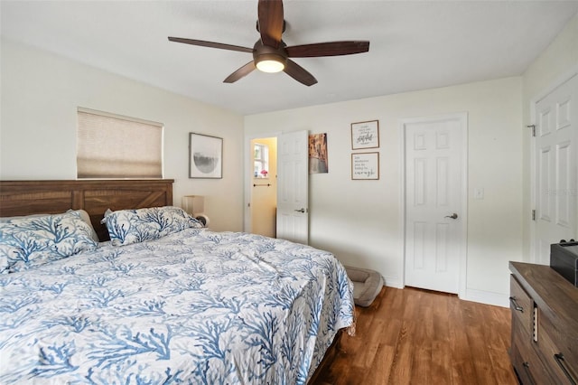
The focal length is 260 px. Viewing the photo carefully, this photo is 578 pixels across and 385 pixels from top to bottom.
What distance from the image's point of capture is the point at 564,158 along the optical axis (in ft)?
6.04

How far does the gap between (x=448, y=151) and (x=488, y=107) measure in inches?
22.1

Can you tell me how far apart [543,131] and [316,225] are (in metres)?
2.55

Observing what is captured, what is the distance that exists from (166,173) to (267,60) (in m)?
2.04

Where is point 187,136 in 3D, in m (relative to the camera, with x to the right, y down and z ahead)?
(-1.31, -0.73, 3.37)

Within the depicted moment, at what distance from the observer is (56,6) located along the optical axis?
5.38 feet

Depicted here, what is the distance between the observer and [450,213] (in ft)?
9.84

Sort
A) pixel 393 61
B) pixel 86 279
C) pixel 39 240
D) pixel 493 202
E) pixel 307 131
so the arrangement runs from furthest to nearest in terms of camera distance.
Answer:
pixel 307 131, pixel 493 202, pixel 393 61, pixel 39 240, pixel 86 279

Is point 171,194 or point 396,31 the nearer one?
point 396,31

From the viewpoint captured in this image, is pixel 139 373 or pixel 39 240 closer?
pixel 139 373

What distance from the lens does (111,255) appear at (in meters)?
1.84

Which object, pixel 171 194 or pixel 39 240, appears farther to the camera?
pixel 171 194

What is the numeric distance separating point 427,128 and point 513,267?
1.96 meters

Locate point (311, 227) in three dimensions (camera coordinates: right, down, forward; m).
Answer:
(0.32, 0.51, 3.83)

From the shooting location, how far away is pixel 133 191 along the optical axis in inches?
108

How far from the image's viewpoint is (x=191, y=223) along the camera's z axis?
2.72 meters

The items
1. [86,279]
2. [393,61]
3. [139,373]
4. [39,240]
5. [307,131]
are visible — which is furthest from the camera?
[307,131]

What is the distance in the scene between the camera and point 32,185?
2.08 m

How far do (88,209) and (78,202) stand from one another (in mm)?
101

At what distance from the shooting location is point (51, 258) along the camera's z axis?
5.66 ft

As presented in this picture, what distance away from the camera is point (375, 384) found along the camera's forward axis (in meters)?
1.68

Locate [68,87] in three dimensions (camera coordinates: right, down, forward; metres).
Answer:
(-1.94, -0.93, 2.31)

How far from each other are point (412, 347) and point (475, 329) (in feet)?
2.35
